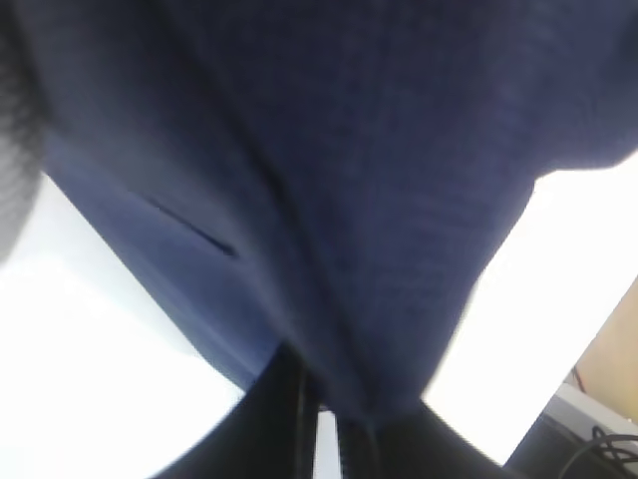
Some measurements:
Input: Give the depth of the point at (289, 436) relative to the camera. In cm, please. Spell it out.
Output: seven centimetres
Input: Give the depth of the point at (568, 347) relative to the camera. In cm, please. Spell it out.
Output: twenty-nine centimetres
Input: Give the depth of the point at (360, 408) relative to the camera. In cm, please. Spell it out.
Output: eight centimetres
Input: Give the depth of the point at (250, 419) relative to the camera. In cm, please. Spell it out.
Output: eight centimetres
Input: Give the depth of the point at (627, 286) relative to the camera. In cm, please. Spell it out.
Output: thirty-one centimetres
